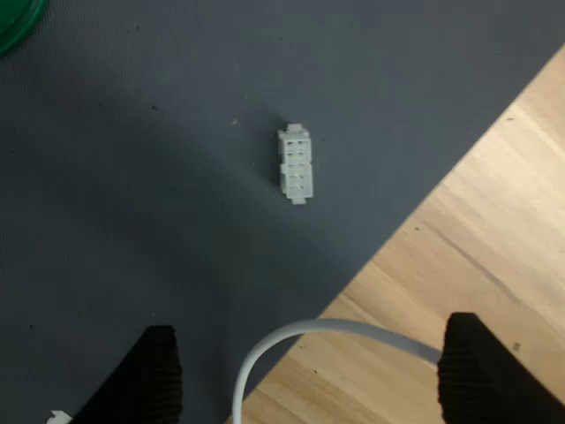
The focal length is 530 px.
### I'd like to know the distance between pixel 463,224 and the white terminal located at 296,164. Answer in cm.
8.5cm

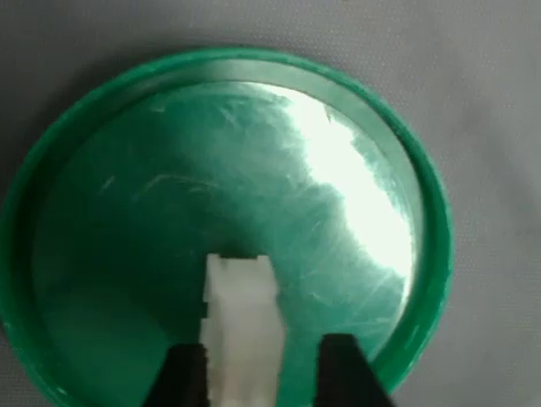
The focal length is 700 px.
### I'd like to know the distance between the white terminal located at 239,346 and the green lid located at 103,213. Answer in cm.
3.8cm

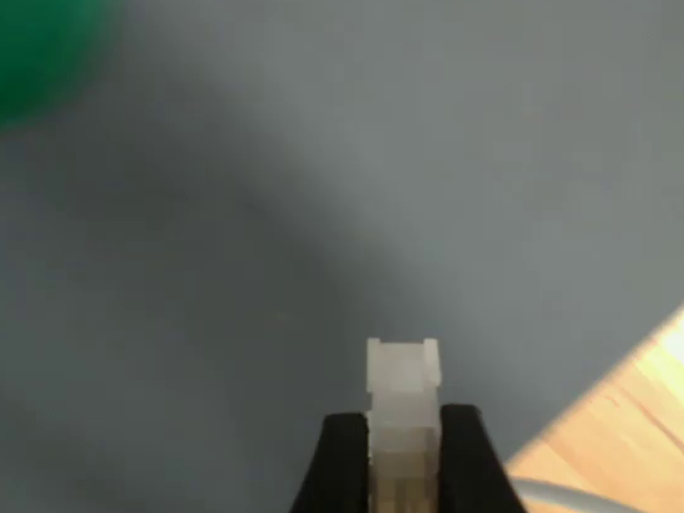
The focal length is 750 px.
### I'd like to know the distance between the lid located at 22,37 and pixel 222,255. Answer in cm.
7.2cm

